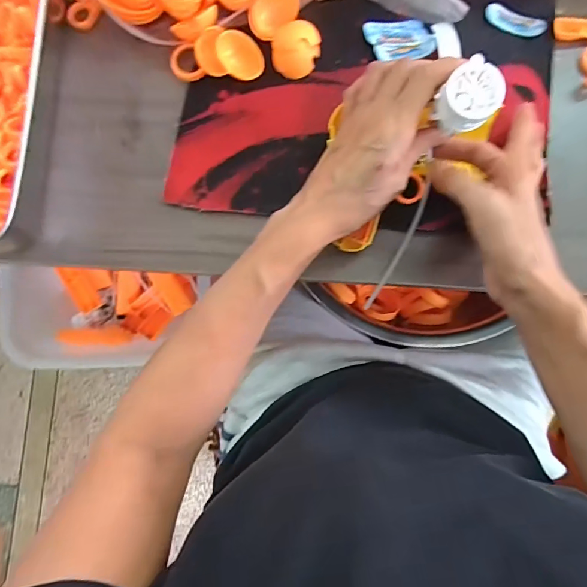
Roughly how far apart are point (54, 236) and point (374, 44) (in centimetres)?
32.9

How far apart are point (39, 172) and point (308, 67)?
0.256 m

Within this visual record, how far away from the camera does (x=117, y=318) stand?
62.1 cm

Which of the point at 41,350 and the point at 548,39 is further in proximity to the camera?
the point at 41,350

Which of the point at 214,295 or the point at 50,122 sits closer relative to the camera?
the point at 214,295

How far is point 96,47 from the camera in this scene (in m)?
0.386

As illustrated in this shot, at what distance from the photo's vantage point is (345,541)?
17.7 centimetres

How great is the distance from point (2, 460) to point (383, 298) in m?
1.080

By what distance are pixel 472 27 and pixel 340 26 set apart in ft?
0.386

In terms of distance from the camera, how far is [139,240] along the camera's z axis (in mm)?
348

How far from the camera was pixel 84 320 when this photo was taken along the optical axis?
60.9 cm

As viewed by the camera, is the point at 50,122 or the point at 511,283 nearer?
the point at 511,283

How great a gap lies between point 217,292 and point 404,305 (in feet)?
1.071

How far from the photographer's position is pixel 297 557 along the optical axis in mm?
170

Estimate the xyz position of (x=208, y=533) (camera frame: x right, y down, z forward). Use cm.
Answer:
(-4.1, 11.6, 19.5)

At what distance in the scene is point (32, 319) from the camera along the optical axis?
0.579m

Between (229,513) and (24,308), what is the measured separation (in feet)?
1.702

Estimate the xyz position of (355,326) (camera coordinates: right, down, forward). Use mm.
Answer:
(79, 41, 511)

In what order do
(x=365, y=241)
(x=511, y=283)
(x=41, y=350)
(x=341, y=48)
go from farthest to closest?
(x=41, y=350), (x=341, y=48), (x=365, y=241), (x=511, y=283)

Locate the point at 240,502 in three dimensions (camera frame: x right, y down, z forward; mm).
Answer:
(-28, 109, 211)

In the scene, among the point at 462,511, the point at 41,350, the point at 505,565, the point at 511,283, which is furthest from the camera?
the point at 41,350

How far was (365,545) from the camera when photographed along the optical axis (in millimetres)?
175

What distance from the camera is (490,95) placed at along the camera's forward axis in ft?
0.830
